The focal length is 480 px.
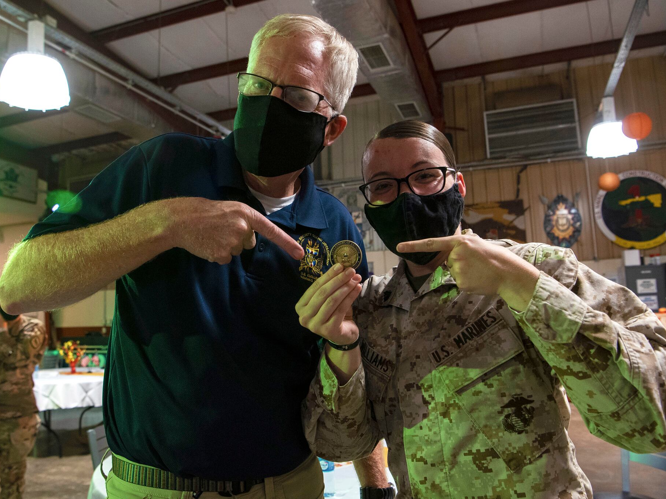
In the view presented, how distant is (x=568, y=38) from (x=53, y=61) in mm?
7411

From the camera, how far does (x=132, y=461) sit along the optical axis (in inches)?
54.2

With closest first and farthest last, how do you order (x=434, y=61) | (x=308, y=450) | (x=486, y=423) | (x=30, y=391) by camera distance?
(x=486, y=423)
(x=308, y=450)
(x=30, y=391)
(x=434, y=61)

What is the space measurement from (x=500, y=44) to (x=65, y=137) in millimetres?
9178

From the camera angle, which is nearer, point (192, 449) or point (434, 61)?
point (192, 449)

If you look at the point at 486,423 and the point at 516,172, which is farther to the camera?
the point at 516,172

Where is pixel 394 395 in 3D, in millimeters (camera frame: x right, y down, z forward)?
(185, 442, 1451)

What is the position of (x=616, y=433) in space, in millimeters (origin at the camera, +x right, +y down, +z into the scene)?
(661, 428, 1116)

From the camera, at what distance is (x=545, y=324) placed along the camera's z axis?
1078 mm

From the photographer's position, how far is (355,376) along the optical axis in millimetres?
1351

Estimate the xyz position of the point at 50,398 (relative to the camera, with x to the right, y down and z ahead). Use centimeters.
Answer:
(-341, 181, 582)

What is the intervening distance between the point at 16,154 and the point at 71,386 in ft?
24.9

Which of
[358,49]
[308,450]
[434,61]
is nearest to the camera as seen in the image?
[308,450]

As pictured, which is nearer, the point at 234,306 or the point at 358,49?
the point at 234,306

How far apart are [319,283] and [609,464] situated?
573cm

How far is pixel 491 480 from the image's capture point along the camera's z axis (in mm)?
1219

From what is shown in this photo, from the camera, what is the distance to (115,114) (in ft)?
23.7

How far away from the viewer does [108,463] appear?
9.39 ft

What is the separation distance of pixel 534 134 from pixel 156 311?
29.6ft

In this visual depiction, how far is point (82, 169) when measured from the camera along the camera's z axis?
11.9 m

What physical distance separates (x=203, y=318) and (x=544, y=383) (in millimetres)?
945

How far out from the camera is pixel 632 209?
8.62 metres

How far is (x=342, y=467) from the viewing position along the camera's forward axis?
259 cm
